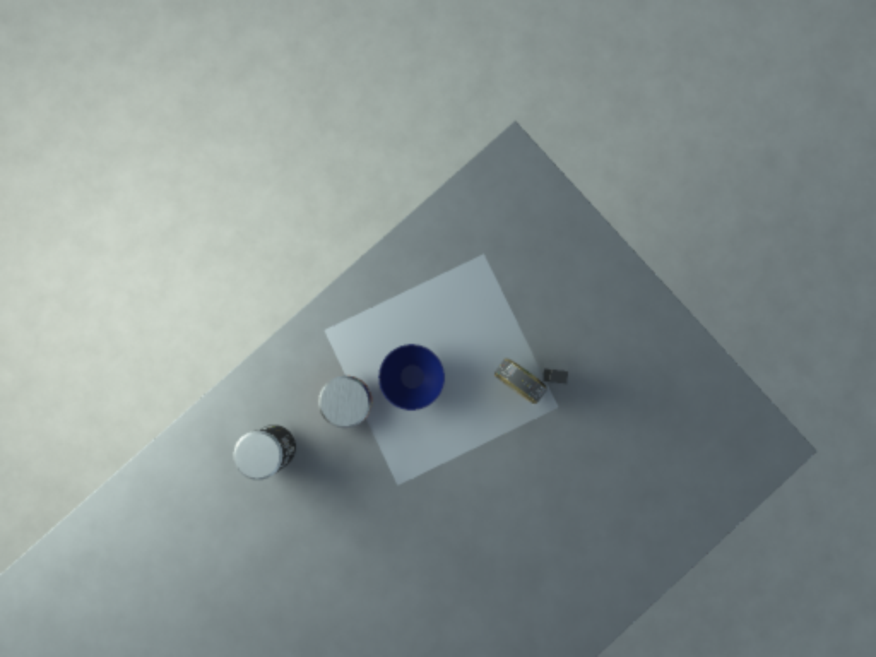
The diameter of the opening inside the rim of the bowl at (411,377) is 102mm.
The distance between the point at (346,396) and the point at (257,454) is 167mm.
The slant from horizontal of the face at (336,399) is 0 deg.
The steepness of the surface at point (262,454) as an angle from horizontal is 0 deg.
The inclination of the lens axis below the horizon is 87 deg.
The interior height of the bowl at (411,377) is 46mm.
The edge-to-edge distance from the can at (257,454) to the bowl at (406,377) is 167mm.
